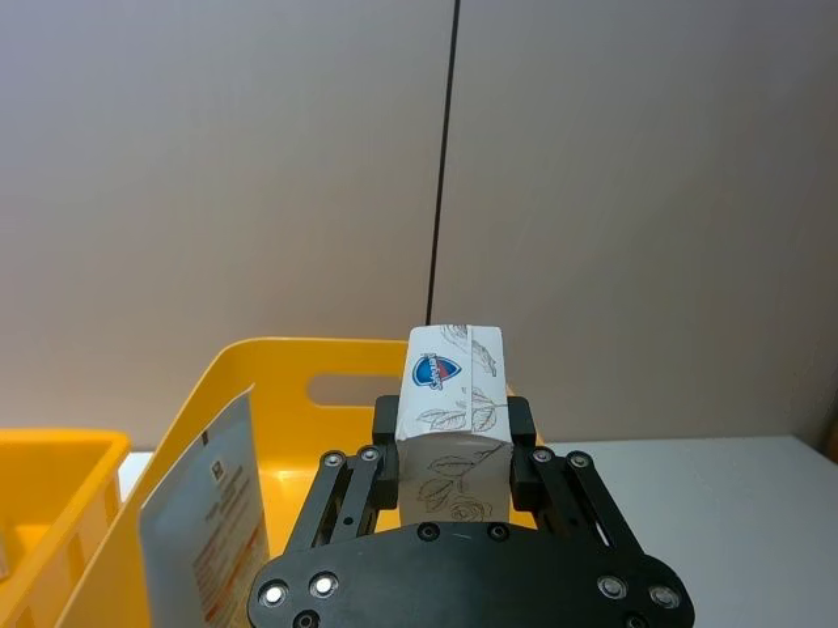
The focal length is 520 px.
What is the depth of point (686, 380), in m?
0.504
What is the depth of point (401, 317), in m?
0.438
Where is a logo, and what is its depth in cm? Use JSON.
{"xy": [432, 369], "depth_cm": 16.7}
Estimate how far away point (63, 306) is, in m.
0.391
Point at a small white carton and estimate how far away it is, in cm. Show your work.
Location: (452, 424)
Opposite edges: (396, 425), (508, 421)
Size in the image = sqrt((508 - 396)^2 + (425 - 421)^2) = 112 px
Real size ≈ 3.3 cm
Depth = focal length * real size / size in the image = 520 * 3.3 / 112 = 15.3 cm
